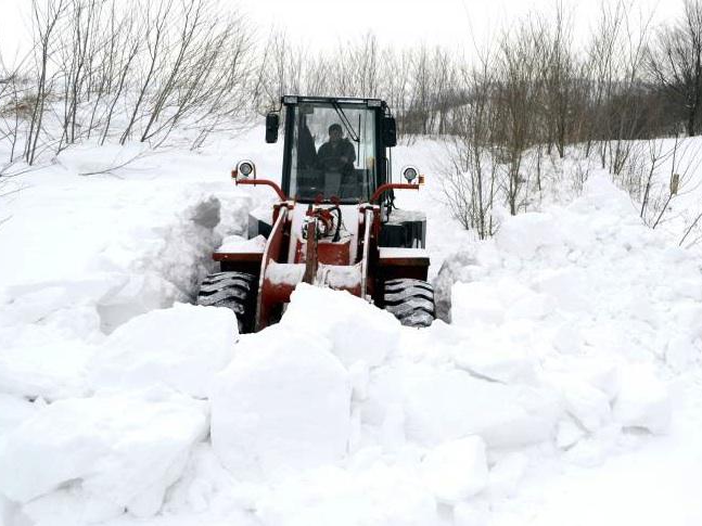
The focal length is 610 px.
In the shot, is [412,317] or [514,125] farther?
[514,125]

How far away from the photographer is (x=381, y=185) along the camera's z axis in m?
6.15

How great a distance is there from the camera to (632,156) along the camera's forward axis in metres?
11.4

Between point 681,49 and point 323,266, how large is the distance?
30856 millimetres

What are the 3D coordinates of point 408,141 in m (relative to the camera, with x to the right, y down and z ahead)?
(1.97, -4.16, 20.75)

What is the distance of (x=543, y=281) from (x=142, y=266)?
348 centimetres

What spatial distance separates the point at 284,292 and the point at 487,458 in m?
2.43

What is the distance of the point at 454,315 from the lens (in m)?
4.54

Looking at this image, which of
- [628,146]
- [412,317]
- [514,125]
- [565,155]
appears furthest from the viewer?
[565,155]

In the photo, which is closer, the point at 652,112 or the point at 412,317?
the point at 412,317

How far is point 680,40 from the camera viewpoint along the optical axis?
95.5 feet

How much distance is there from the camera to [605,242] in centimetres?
601

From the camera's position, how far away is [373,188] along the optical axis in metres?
6.34

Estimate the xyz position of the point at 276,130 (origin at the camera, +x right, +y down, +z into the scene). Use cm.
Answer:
(-75, -132, 604)

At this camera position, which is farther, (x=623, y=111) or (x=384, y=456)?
(x=623, y=111)

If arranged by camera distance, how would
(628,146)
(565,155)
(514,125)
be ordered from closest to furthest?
1. (514,125)
2. (628,146)
3. (565,155)

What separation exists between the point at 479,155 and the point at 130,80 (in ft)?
24.7

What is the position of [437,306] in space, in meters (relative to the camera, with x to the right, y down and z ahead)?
(0.96, 0.48, 6.69)

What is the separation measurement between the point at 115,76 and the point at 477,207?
25.0 ft

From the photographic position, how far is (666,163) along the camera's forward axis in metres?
16.3

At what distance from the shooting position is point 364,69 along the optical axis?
21.9 meters

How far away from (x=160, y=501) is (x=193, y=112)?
38.6ft

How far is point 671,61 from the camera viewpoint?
96.4ft
